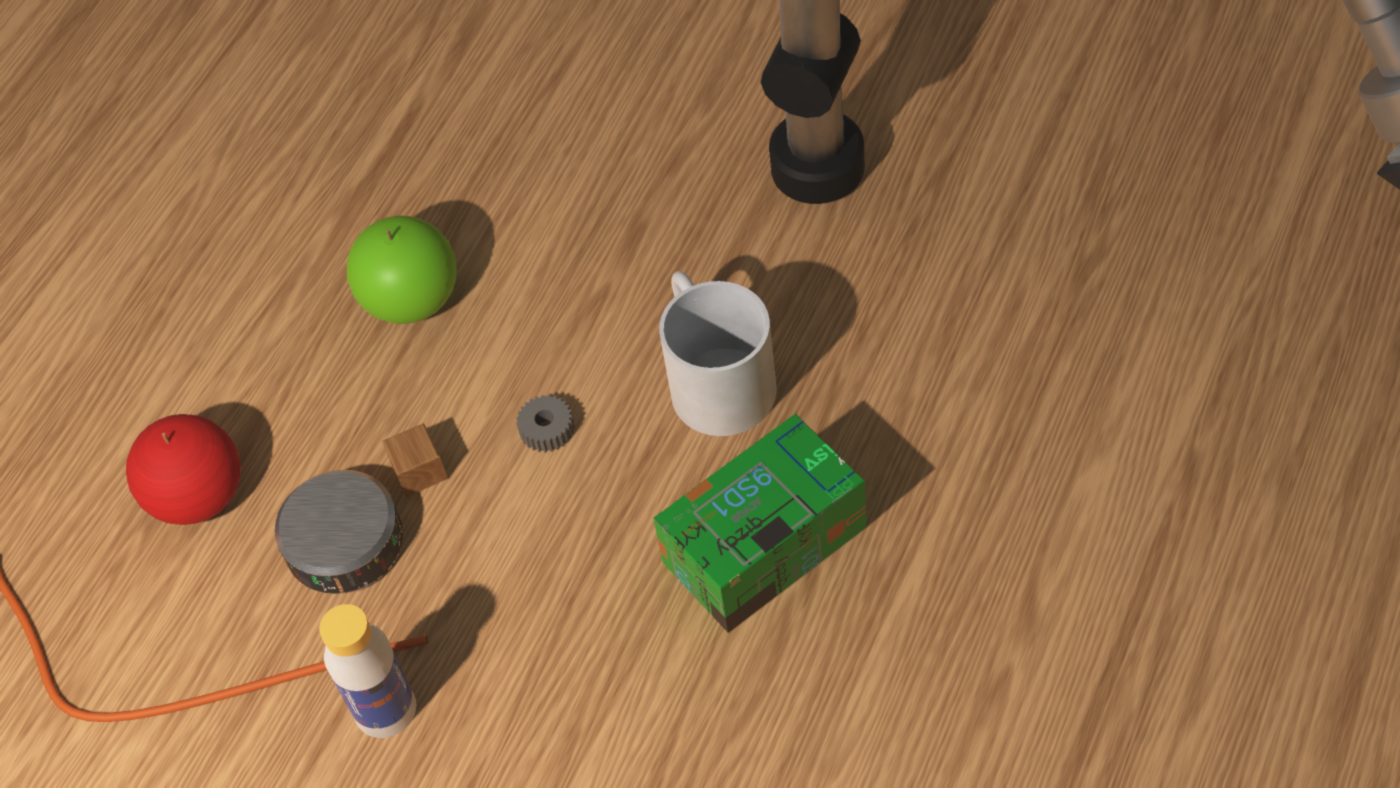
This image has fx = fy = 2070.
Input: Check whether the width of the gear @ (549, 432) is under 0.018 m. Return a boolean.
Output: False
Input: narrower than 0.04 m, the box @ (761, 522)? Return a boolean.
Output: False
